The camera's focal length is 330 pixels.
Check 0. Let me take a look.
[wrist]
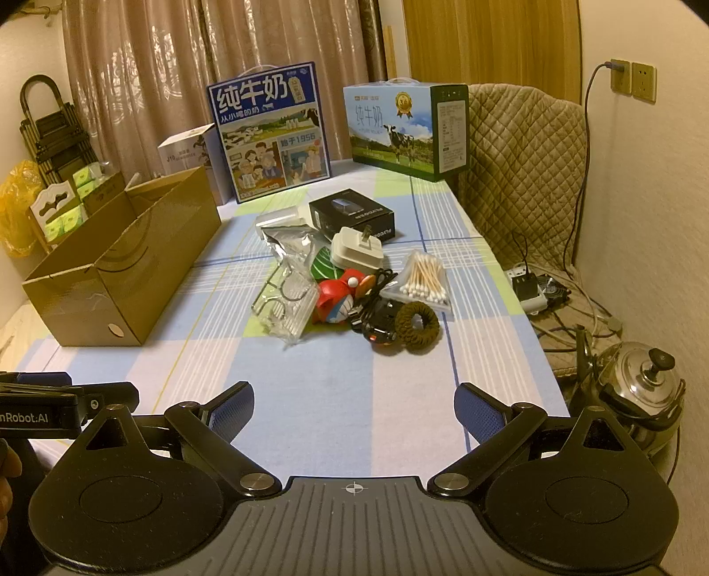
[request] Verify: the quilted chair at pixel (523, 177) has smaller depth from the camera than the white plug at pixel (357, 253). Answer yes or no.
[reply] no
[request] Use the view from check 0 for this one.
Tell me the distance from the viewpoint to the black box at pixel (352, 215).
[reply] 45.9 cm
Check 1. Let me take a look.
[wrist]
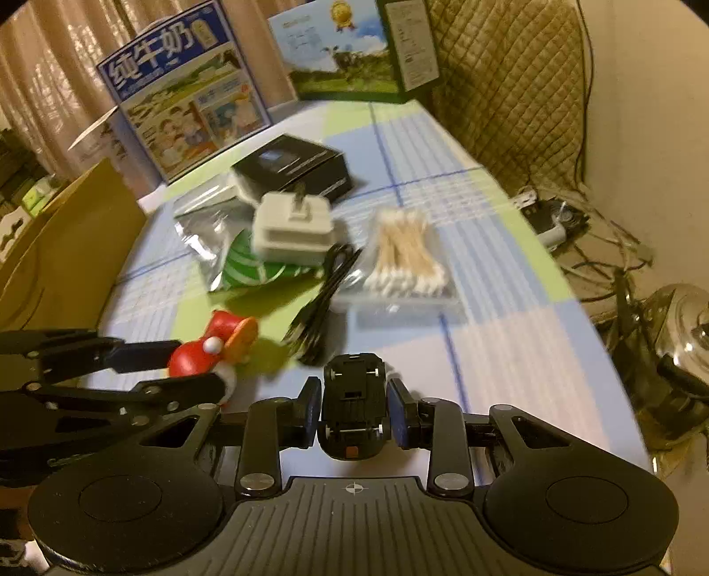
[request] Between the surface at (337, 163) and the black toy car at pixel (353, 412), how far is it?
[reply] 24.3 cm
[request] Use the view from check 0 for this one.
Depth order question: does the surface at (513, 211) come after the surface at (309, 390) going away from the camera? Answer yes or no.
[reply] yes
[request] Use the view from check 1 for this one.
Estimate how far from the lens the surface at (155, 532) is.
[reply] 3.7 cm
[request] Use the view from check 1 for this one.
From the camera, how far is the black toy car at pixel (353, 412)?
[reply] 12.8 cm
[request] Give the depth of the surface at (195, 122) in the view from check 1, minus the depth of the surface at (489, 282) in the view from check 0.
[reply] 7.9 cm
